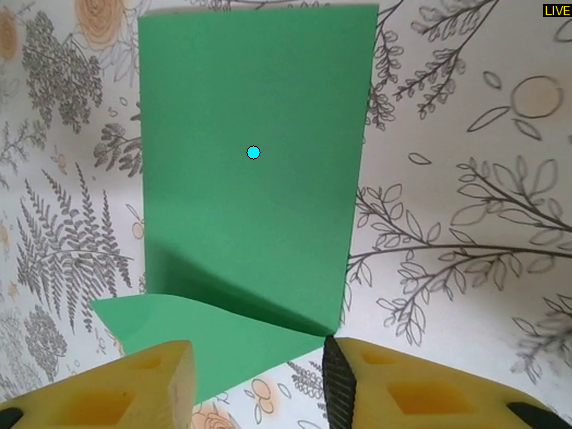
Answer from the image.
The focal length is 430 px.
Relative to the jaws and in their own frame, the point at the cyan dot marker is 0.1 inches left, 1.0 inches up and 2.6 inches forward.
